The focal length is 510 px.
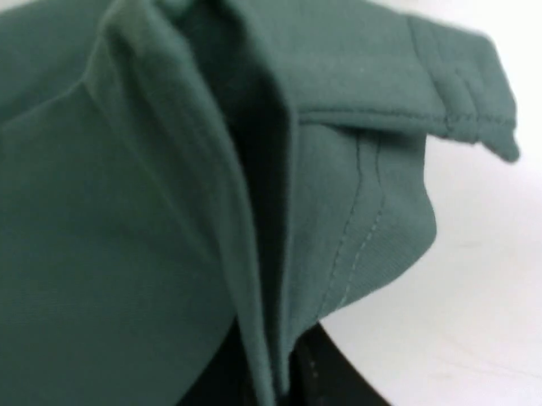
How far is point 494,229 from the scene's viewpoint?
7.65 inches

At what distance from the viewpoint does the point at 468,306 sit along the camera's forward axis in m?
0.201

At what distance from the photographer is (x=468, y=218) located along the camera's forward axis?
0.193 meters

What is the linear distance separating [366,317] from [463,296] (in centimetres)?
3.8

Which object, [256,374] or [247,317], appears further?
[247,317]

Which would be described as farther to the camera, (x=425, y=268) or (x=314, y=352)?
(x=425, y=268)

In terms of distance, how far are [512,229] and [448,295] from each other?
0.112 ft

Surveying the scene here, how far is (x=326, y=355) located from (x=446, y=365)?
13.6 cm

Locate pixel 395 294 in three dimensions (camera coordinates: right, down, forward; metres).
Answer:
(0.049, 0.036, 0.201)

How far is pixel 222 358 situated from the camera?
90 millimetres

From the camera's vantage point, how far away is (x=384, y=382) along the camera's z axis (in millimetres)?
210

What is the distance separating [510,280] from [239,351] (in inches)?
5.66

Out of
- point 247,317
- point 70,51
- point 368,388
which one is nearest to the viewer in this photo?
point 368,388

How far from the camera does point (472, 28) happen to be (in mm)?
181

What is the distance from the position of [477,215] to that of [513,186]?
16 mm

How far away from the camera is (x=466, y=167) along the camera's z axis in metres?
0.188

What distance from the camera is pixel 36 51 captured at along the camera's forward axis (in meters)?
0.182

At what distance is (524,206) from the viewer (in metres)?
0.192

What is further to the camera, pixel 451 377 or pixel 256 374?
pixel 451 377

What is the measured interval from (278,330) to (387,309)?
112mm

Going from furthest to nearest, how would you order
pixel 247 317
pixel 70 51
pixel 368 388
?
pixel 70 51
pixel 247 317
pixel 368 388

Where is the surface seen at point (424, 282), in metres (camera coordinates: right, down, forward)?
(0.059, 0.031, 0.200)

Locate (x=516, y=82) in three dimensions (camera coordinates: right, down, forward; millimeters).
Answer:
(86, -42, 182)
